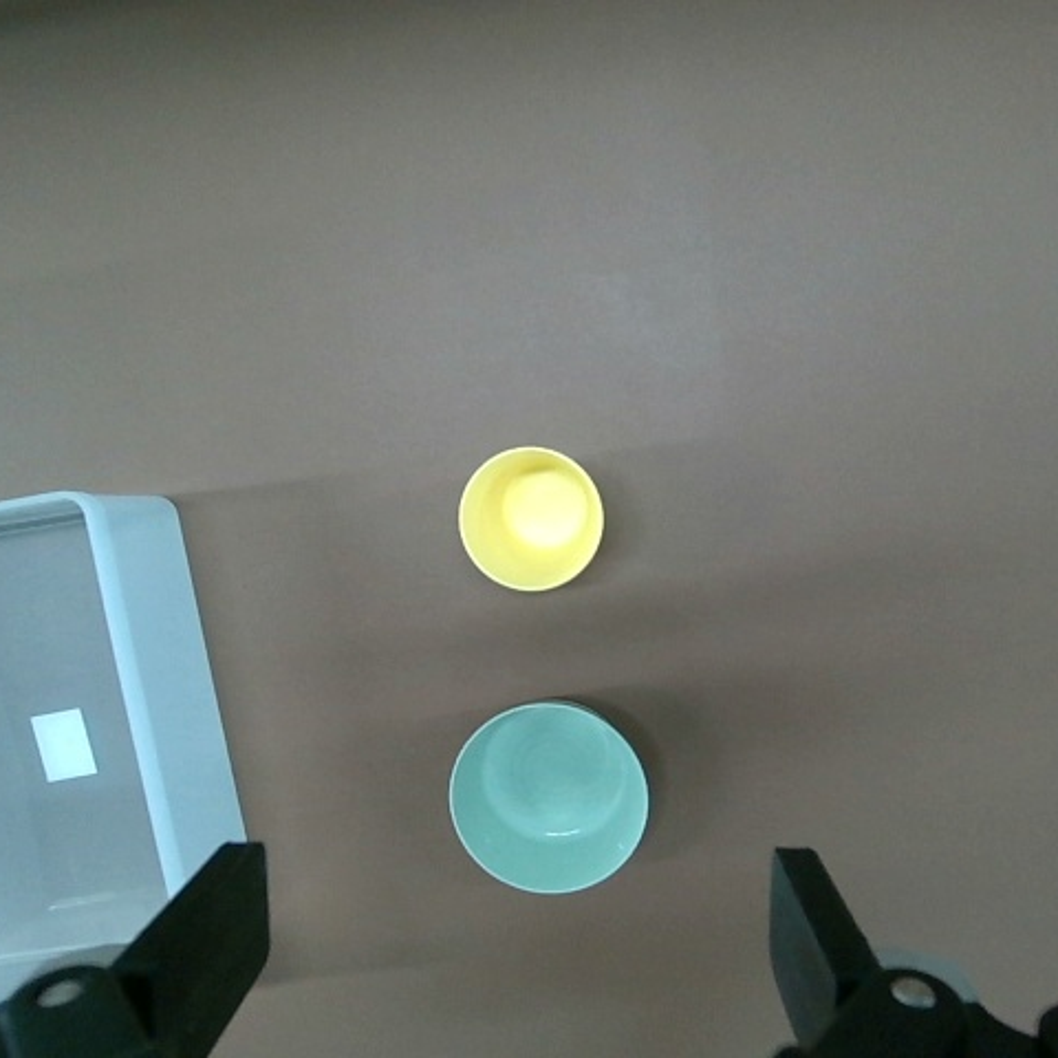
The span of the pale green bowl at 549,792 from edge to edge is 12.0 centimeters.
